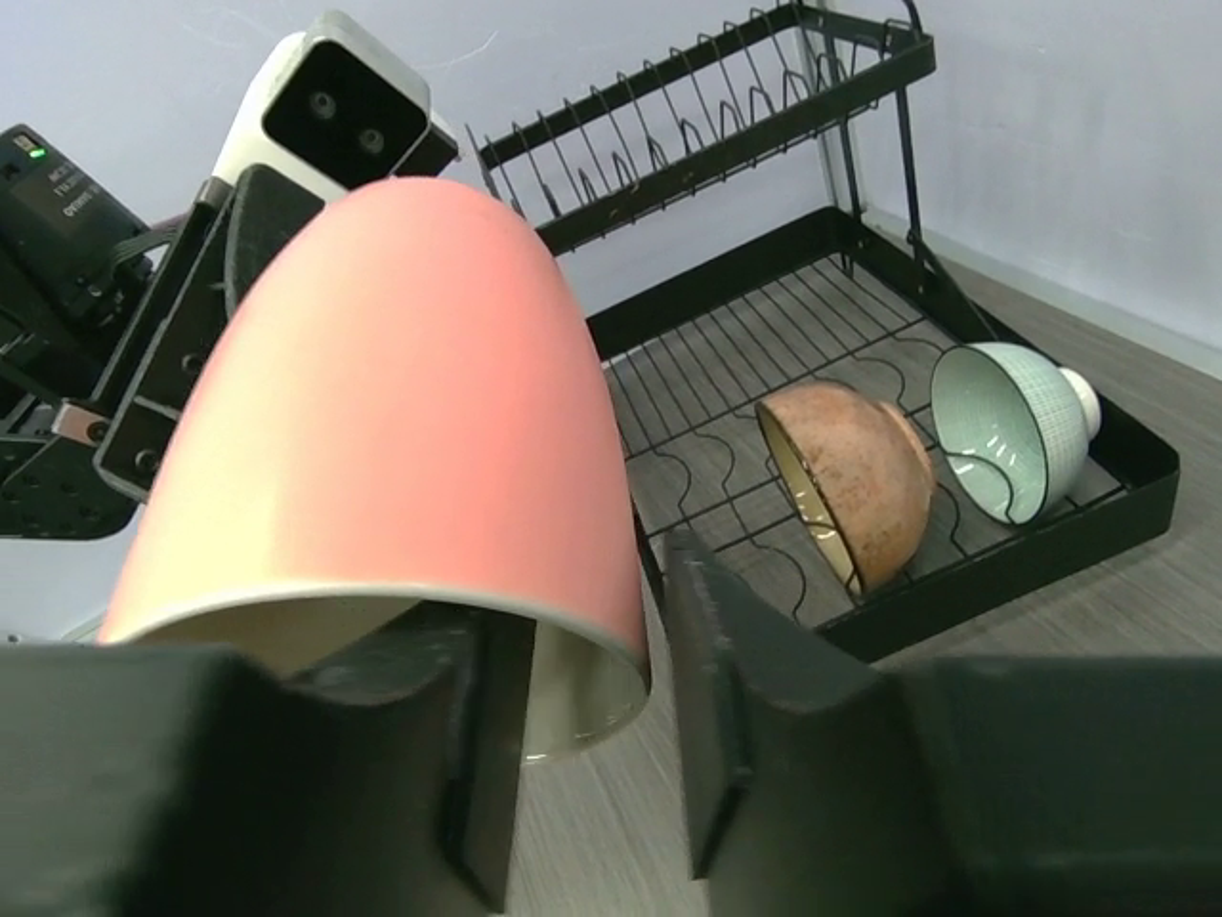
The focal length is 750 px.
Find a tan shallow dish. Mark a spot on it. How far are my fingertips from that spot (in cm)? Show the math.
Where the fingertips would meet: pixel (599, 547), depth ~ 14.9 cm
Tan shallow dish: pixel (854, 469), depth ~ 37.8 cm
Ahead = object depth - fingertip depth = 37.8 - 14.9 = 22.9 cm
Right of the fingertips ~ 12.4 cm
Down from the fingertips ~ -1.2 cm
Straight-line distance = sqrt(ahead**2 + right**2 + down**2) = sqrt(22.9**2 + 12.4**2 + (-1.2)**2) = 26.1 cm
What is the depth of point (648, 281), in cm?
79.6
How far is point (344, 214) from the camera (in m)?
0.142
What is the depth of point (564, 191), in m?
0.700
